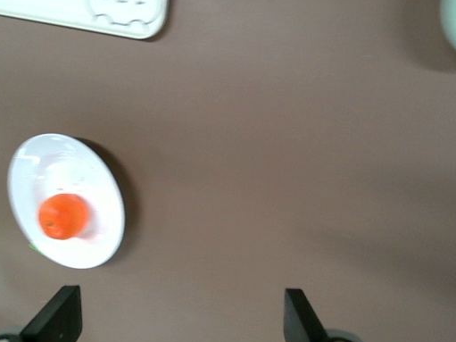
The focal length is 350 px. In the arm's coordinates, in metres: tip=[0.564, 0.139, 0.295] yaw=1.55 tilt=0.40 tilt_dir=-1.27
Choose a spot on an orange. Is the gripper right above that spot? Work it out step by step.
Orange: pixel (64, 213)
Where the gripper would land: (285, 164)
Error right in the picture: about -0.317 m
Error up in the picture: about -0.089 m
Picture right, in the arm's axes = (cos(yaw), sin(yaw)) = (cos(1.55), sin(1.55)) = (0.021, 1.000)
Picture up, in the arm's axes = (-sin(yaw), cos(yaw)) = (-1.000, 0.021)
Move = error right * picture right + error up * picture up = -0.317 * (0.021, 1.000) + (-0.089) * (-1.000, 0.021) = (0.082, -0.319) m
Goal = tip + move = (0.564, 0.139) + (0.082, -0.319) = (0.646, -0.180) m
Distance to move = sqrt(0.082^2 + (-0.319)^2) = 0.329 m
Lined up (within 0.02 m)? 0.329 >= 0.02, so no
